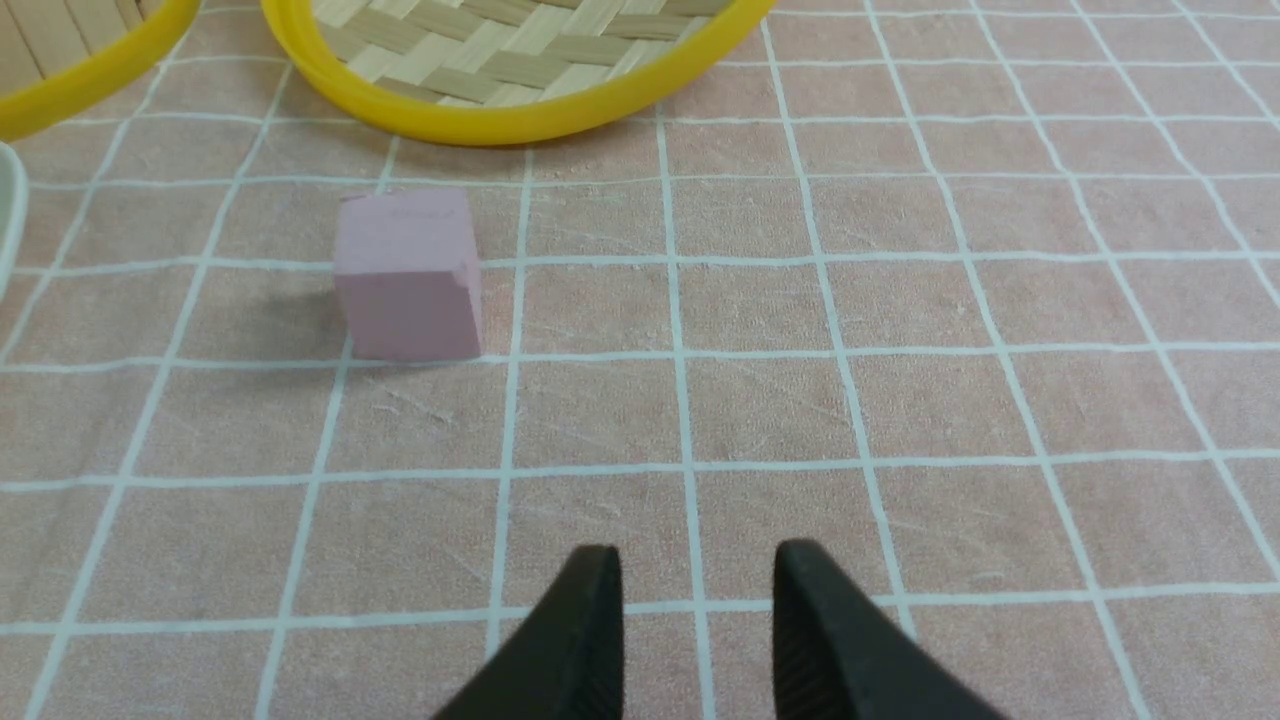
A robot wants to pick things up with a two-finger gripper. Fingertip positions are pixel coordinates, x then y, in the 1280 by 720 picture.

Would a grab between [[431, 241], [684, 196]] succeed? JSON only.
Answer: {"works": false, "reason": "finger_hits_object"}

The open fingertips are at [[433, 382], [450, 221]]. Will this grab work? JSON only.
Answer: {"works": true}

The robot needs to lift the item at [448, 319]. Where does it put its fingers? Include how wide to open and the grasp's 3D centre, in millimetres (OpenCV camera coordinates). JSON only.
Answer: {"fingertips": [[317, 305], [517, 290]], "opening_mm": 57, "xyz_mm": [-70, -23, 266]}

